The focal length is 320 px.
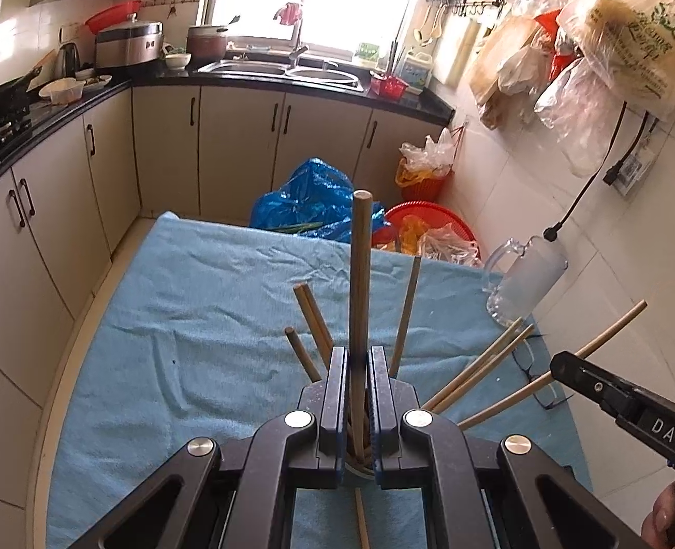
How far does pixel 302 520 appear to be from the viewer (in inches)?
9.45

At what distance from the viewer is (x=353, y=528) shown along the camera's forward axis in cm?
24.2

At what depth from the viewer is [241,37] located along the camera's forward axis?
137.5 centimetres

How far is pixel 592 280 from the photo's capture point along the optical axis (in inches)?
19.57

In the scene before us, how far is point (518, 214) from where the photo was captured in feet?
2.51

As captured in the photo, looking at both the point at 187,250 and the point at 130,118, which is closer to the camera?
the point at 187,250

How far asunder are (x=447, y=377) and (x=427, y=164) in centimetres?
90.4

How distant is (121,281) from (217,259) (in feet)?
0.50

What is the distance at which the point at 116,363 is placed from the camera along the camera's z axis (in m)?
0.30

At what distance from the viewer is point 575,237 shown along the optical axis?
554mm

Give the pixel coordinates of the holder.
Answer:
(358, 466)

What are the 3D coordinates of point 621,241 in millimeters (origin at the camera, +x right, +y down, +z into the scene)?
(541, -64, 425)

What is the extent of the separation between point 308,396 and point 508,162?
0.96 meters

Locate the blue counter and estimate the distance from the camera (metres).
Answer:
(196, 321), 0.375 metres

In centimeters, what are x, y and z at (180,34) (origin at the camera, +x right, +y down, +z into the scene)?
(-88.3, -129.4, 121.2)

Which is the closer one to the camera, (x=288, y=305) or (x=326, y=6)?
(x=288, y=305)

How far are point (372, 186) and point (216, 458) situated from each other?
145.6cm

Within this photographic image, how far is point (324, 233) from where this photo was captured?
687 millimetres

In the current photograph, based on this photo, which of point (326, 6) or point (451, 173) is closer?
point (451, 173)
